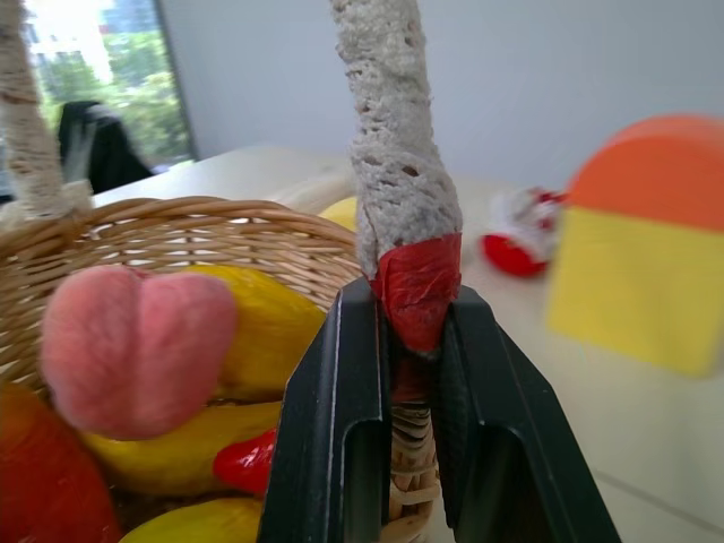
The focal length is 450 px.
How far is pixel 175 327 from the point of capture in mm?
142

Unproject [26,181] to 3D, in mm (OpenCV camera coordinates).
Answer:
(-152, -41, 203)

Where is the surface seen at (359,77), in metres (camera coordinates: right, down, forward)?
(0.001, -0.033, 0.077)

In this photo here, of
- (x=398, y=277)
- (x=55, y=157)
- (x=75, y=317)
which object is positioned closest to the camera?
(x=398, y=277)

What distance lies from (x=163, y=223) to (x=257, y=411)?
11.6 centimetres

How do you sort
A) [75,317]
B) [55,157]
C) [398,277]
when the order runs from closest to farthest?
[398,277]
[75,317]
[55,157]

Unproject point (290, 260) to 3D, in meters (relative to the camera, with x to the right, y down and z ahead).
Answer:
(-0.034, -0.005, 0.231)

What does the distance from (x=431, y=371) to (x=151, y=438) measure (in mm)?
122

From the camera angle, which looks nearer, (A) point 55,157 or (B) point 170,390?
(B) point 170,390

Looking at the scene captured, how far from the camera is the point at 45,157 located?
0.204m

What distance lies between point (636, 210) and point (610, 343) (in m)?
0.090

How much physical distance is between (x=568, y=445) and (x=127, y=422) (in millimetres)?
134

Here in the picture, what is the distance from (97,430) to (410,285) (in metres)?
0.125

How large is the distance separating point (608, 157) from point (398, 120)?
237 mm

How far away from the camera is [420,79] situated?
7.6cm

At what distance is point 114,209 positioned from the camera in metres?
0.227

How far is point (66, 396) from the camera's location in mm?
133

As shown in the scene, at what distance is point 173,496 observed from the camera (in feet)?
0.576

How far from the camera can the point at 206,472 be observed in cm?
16.6

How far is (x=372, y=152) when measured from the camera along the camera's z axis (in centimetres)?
7.3

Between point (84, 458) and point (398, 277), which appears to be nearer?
point (398, 277)

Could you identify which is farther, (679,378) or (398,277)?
(679,378)

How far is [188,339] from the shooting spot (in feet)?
0.474
